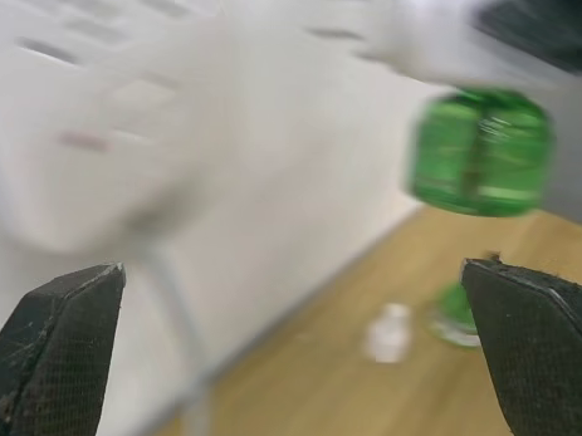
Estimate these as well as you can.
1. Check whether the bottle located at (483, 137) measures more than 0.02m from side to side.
Yes.
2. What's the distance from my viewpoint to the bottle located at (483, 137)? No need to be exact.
It's roughly 15cm from the lens.
